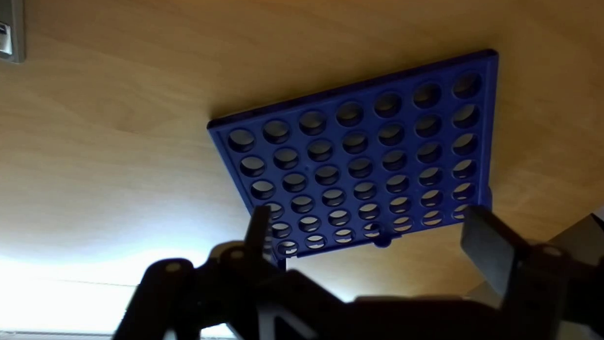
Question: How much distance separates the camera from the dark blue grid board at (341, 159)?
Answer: 0.356 m

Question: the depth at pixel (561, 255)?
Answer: 0.115 m

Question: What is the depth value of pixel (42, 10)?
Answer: 0.252 m

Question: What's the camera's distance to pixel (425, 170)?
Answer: 0.371 m

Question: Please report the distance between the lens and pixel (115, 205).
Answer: 0.426 m

